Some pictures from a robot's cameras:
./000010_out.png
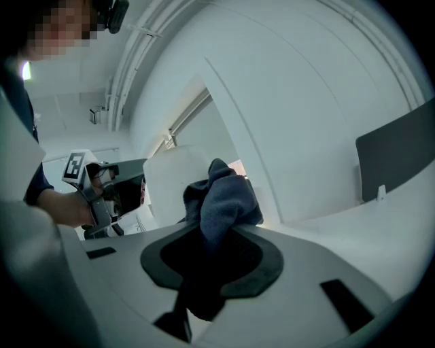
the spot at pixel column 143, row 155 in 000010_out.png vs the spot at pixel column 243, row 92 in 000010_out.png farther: the spot at pixel column 143, row 155 in 000010_out.png
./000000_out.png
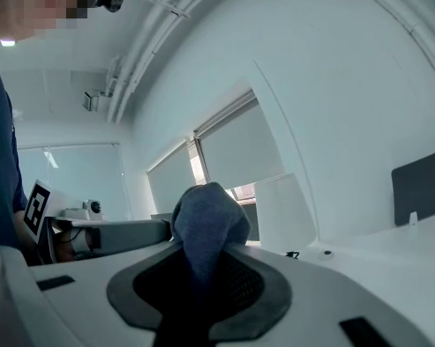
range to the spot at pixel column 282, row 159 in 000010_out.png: 41cm
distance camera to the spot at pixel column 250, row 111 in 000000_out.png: 96cm
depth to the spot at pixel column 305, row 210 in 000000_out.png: 29cm
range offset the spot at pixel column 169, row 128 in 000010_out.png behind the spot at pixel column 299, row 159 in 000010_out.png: 70cm
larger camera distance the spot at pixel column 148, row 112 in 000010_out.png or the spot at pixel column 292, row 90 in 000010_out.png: the spot at pixel column 148, row 112 in 000010_out.png
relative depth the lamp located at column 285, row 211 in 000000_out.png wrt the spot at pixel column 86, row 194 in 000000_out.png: -122cm
